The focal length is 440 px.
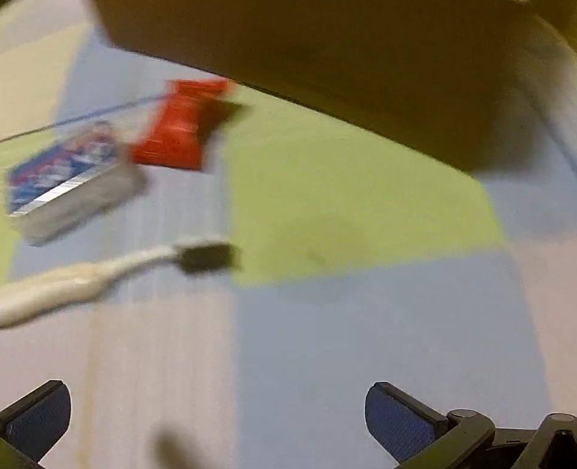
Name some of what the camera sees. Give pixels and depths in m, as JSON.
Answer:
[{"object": "white toothbrush", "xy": [75, 285], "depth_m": 0.223}, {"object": "red packet", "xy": [183, 125], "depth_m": 0.271}, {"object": "brown cardboard box", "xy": [315, 35], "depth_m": 0.241}]

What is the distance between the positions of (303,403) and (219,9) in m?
0.238

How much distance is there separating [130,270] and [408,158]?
0.573ft

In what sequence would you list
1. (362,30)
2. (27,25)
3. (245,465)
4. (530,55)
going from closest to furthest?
(245,465)
(362,30)
(530,55)
(27,25)

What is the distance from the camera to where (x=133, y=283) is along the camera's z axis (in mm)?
234

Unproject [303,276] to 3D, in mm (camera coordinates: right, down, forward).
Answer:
(7, 21, 226)

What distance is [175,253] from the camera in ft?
0.794

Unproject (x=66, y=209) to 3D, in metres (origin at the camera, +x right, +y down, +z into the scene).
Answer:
(-0.135, -0.017, 0.253)

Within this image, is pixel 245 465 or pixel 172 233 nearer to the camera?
pixel 245 465

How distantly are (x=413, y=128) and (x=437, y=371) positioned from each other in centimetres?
13.7

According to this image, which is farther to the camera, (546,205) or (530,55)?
(530,55)

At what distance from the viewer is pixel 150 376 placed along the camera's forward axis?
20.3cm

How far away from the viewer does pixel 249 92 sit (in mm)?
314

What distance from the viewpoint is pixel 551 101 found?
28.5cm

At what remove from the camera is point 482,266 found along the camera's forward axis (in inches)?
8.63

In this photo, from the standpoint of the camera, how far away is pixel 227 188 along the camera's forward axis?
0.264 m

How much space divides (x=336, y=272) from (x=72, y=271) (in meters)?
0.141

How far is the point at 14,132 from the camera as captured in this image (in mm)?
330
